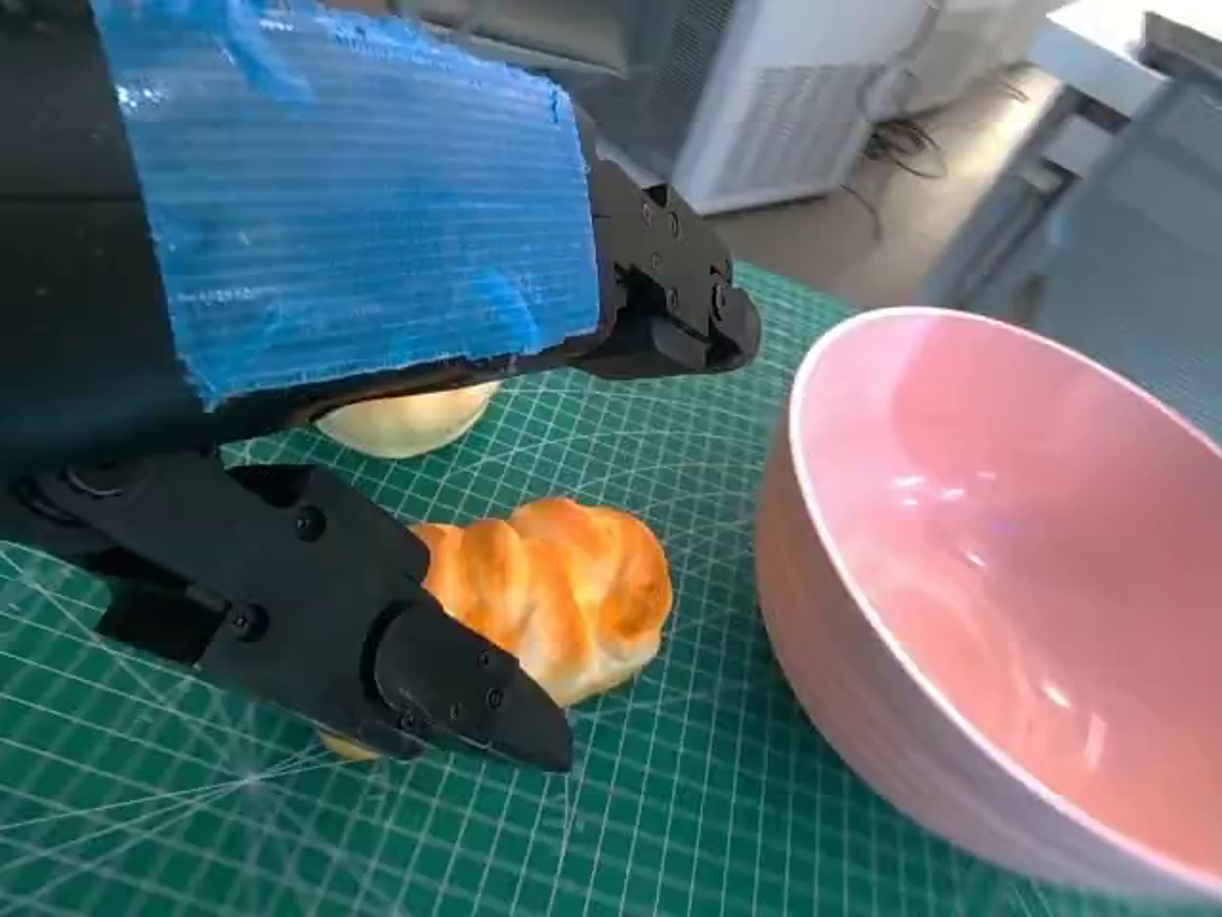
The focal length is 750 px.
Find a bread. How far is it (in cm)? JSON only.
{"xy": [556, 591], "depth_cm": 21.8}
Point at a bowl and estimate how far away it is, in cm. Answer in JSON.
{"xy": [993, 595], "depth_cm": 29.3}
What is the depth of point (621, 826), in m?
0.219
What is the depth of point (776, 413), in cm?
35.7
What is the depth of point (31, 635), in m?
0.205
